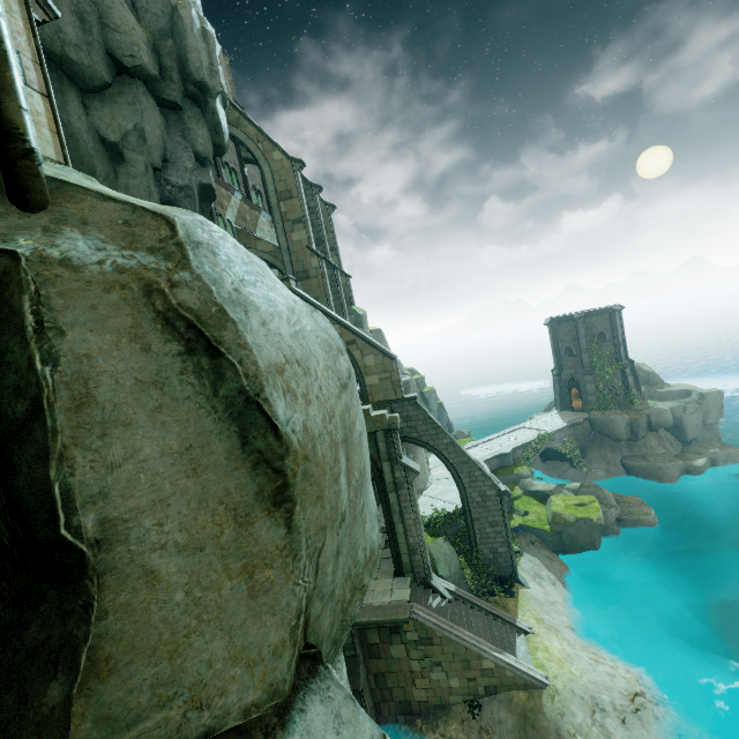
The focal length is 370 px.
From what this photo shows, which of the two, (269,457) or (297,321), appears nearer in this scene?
(269,457)

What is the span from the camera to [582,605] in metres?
20.2

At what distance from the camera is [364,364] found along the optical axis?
20.6 meters

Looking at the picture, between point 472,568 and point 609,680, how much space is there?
7.07 meters

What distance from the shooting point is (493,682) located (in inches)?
583

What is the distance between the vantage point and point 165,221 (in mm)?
1397

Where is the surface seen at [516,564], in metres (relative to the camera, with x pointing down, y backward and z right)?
(11.74, -22.30, 8.88)

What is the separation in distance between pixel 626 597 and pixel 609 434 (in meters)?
16.3

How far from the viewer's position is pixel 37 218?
1.21 m

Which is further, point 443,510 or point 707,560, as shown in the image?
point 707,560

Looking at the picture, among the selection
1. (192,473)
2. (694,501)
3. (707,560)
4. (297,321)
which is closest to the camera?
(192,473)

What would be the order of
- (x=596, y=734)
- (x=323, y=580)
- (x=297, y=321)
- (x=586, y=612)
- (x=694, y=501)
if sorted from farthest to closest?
(x=694, y=501), (x=586, y=612), (x=596, y=734), (x=297, y=321), (x=323, y=580)

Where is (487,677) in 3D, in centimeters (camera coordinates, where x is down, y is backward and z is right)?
(1236, -1484, 475)

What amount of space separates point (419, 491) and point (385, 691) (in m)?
12.0

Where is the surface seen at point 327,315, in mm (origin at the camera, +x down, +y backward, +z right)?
(-2993, -20594, -2349)

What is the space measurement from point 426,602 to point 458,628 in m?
1.64

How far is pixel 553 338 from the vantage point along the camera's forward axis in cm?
3844

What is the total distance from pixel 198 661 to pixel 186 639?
70 mm

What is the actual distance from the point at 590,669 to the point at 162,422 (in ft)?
71.8

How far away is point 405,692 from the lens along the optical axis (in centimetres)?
1544

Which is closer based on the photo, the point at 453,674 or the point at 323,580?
the point at 323,580

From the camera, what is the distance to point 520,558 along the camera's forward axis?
22938 millimetres

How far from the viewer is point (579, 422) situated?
34.1m
